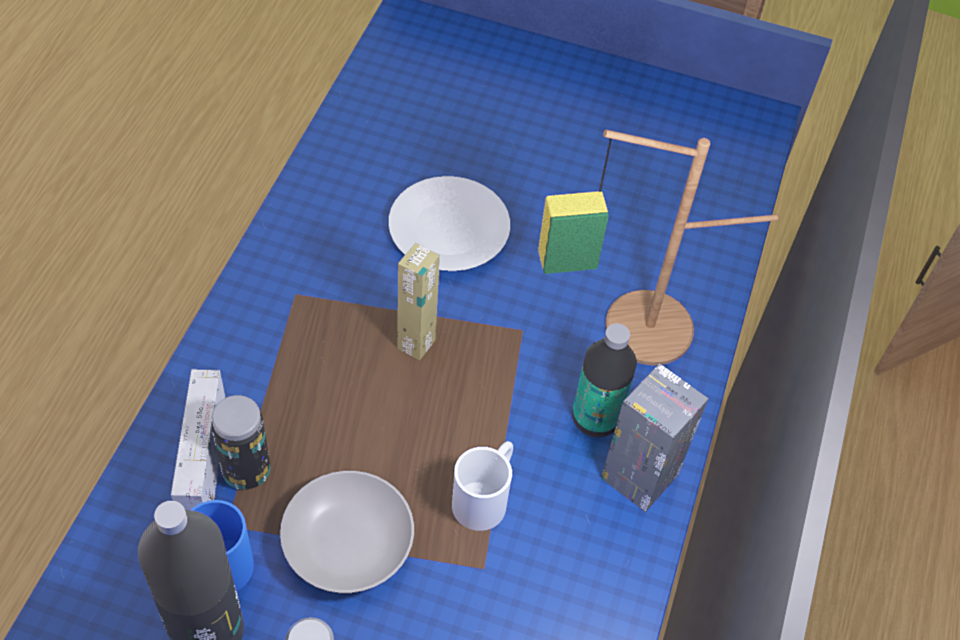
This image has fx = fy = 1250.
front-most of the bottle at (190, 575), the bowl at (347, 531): bottle
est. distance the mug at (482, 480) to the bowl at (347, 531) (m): 0.19
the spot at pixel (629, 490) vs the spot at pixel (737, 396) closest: spot at pixel (629, 490)
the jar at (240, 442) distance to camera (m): 1.51
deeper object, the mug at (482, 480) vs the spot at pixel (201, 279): spot at pixel (201, 279)
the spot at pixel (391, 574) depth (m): 1.52
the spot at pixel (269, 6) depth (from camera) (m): 3.48
